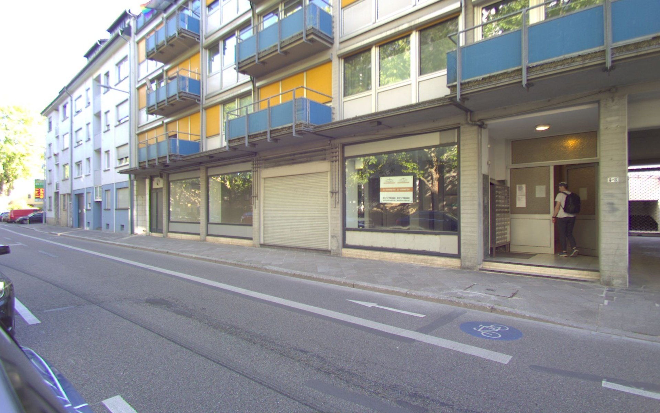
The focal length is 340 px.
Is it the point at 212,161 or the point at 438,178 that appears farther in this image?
the point at 438,178

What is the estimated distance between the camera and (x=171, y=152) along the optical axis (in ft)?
48.8

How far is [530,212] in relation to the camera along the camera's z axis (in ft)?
30.4

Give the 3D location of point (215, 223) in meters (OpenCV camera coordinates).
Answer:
(-4.90, 0.81, 15.34)

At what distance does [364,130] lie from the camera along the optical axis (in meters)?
9.63

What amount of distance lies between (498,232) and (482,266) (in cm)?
100

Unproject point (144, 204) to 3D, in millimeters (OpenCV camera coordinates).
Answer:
(-11234, -68, 21391)

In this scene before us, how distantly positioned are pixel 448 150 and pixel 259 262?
605 centimetres

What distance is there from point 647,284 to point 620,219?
3.94ft

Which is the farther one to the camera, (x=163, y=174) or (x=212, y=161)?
(x=163, y=174)

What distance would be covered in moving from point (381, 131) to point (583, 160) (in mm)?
5005

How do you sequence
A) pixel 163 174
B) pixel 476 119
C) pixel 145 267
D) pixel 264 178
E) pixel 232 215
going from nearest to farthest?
pixel 476 119 < pixel 145 267 < pixel 264 178 < pixel 163 174 < pixel 232 215

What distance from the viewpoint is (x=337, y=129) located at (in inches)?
375

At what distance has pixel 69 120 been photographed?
3237 cm

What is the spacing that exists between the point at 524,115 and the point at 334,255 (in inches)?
241

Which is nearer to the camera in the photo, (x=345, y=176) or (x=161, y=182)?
(x=345, y=176)

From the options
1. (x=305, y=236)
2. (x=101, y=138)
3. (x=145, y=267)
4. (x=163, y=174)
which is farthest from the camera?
(x=101, y=138)

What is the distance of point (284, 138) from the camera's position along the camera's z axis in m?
10.4

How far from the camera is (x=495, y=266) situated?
778 cm

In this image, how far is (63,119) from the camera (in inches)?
1345

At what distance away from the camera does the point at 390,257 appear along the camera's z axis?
9306 mm

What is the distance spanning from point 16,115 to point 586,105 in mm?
102897

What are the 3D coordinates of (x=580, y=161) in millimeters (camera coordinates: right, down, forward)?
(6334, -1067, 8516)
